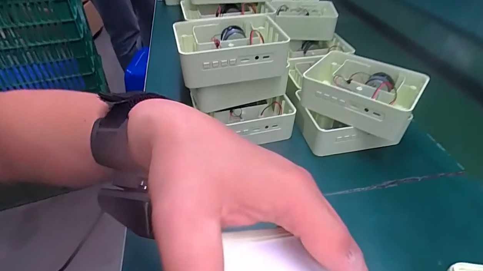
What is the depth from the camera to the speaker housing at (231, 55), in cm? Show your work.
Edges: (179, 55), (290, 39)
Physical span parallel to the image plane ≈ 15.7 cm
Span in pixels = sqrt((290 - 179)^2 + (55 - 39)^2) = 112 px
Focal length ≈ 290 px
Depth = focal length * physical span / span in pixels = 290 * 15.7 / 112 = 40.7 cm
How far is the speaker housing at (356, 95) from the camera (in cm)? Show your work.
Edges: (303, 72), (413, 109)
Physical span parallel to the image plane ≈ 16.3 cm
Span in pixels = sqrt((413 - 303)^2 + (109 - 72)^2) = 116 px
Depth = focal length * physical span / span in pixels = 290 * 16.3 / 116 = 40.8 cm
